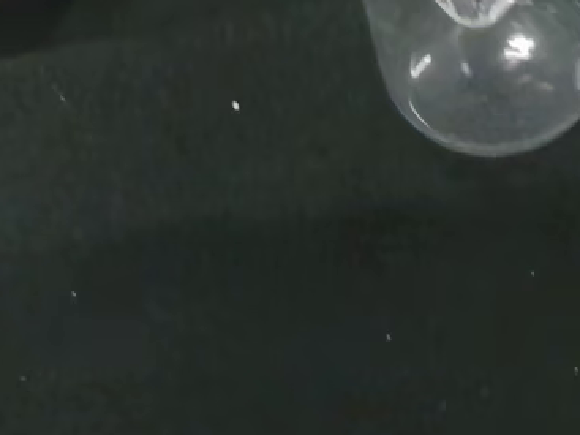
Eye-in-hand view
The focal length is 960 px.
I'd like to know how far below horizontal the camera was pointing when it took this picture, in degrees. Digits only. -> 64
